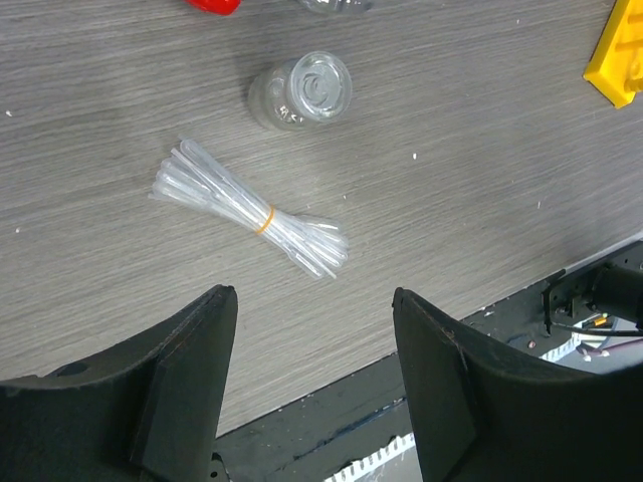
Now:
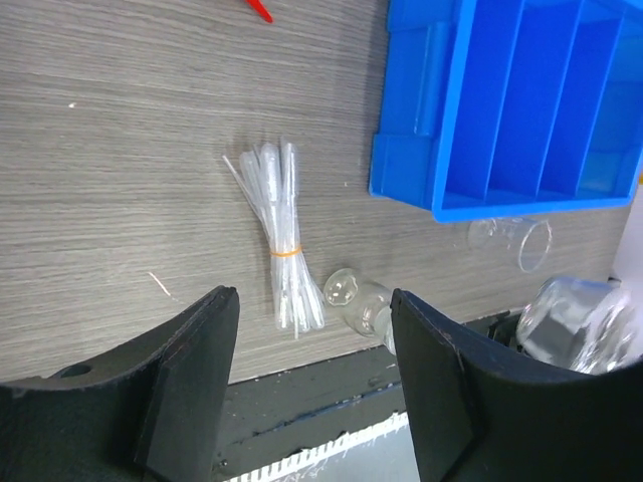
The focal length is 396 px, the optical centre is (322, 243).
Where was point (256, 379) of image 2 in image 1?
[279, 409]
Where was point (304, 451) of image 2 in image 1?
[356, 462]
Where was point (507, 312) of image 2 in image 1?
[562, 271]
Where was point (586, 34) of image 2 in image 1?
out of view
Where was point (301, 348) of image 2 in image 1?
[318, 371]
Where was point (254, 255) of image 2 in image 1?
hidden
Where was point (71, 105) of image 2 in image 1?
[18, 229]
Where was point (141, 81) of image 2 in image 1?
[69, 187]
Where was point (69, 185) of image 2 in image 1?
[41, 293]
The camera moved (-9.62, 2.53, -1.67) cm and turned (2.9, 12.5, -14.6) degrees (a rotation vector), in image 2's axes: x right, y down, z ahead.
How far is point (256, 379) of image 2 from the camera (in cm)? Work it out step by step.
In image 1: (279, 409)
Lens distortion: small
With the camera's turn undone = (279, 409) rotated by (-2.9, -12.5, 14.6) degrees = (139, 415)
Shift in x = 139 - 256 = -117 px
Pixels from centre = 139 - 322 = -183 px
Depth = (focal length × move right - pixels from centre × move ahead) / shift = (396 × (-9.62) - (-183) × (-1.67)) / (-117) = (-3809.52 - 305.61) / (-117) = -4115.13 / (-117) = 35.2 cm
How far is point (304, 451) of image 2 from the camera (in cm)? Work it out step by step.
In image 1: (356, 462)
Lens distortion: small
With the camera's turn undone = (356, 462) rotated by (-2.9, -12.5, 14.6) degrees = (208, 484)
Shift in x = 208 - 304 = -96 px
Pixels from centre = 208 - 322 = -114 px
Depth = (focal length × move right - pixels from centre × move ahead) / shift = (396 × (-9.62) - (-114) × (-1.67)) / (-96) = (-3809.52 - 190.38) / (-96) = -3999.9 / (-96) = 41.7 cm
